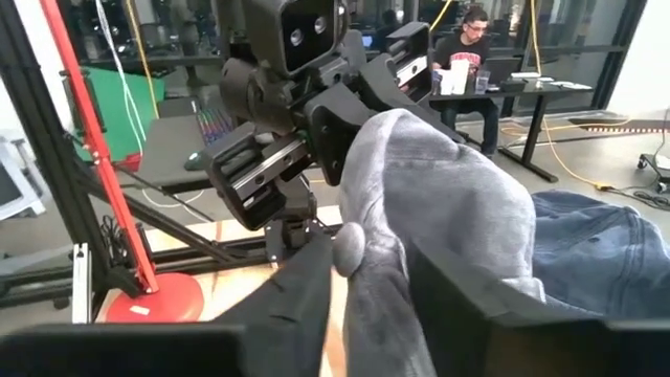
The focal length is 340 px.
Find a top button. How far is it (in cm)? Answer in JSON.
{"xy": [349, 247], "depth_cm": 11.3}
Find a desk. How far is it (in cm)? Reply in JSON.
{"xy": [513, 90], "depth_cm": 252.6}
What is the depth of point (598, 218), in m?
0.345
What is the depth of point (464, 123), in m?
4.015
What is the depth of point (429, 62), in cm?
25.5
